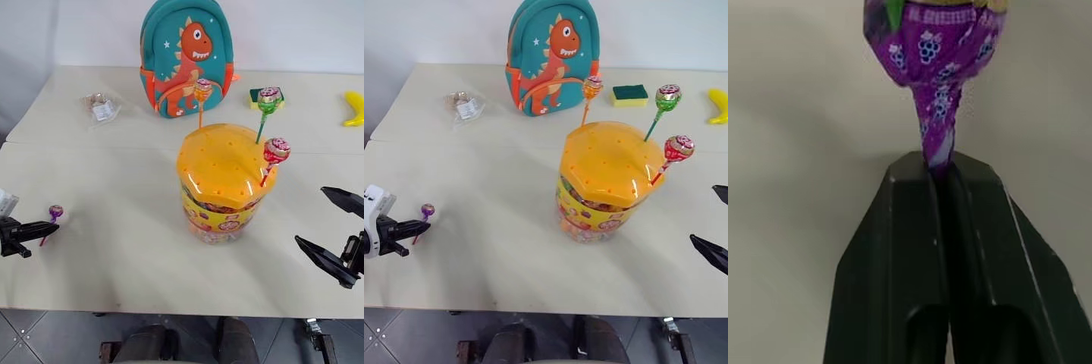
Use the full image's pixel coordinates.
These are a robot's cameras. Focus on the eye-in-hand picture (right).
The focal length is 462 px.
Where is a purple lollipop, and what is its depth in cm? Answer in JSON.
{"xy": [934, 22], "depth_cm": 8.0}
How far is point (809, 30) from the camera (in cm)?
11.2
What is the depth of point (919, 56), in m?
0.082
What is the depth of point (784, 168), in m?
0.104
